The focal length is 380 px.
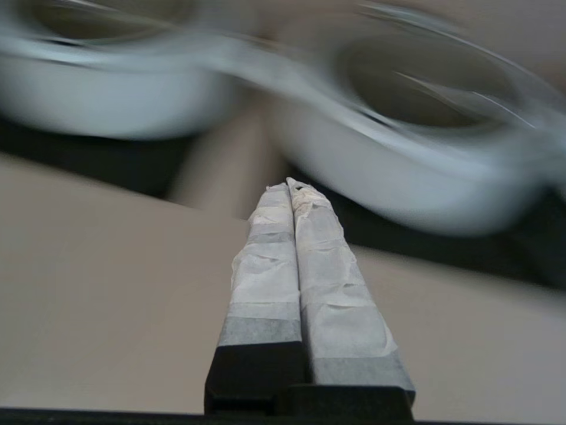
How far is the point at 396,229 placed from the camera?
17.93 inches

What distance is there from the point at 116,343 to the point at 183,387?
2.57 inches

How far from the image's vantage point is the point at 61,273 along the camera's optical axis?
1.076 feet

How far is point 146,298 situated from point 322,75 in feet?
1.010

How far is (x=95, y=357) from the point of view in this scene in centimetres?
28.7

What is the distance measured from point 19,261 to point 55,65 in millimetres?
209

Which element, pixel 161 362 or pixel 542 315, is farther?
pixel 542 315

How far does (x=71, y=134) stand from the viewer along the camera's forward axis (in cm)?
46.5

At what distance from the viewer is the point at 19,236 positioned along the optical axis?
0.346 meters

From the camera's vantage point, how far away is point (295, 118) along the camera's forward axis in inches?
18.39

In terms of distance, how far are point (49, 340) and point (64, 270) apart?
0.066 metres

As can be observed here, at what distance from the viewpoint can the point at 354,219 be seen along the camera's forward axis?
45.5cm

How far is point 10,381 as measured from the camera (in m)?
0.266

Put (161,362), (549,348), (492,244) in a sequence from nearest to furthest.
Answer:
(161,362) < (549,348) < (492,244)

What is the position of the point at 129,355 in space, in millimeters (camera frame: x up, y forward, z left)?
(-114, 293, 122)

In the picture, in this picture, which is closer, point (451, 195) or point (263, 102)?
point (451, 195)

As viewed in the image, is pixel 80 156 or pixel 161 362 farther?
pixel 80 156

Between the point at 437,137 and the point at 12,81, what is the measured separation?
0.464m

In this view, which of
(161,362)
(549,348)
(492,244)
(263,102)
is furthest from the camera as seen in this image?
(263,102)

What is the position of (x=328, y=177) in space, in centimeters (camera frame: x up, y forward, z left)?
(4.1, 45.5, -5.3)

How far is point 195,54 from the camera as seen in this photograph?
1.553 feet

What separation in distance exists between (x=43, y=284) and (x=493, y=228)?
1.636 ft

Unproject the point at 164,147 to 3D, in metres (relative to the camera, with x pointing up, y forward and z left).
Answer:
(0.084, 0.482, 0.153)
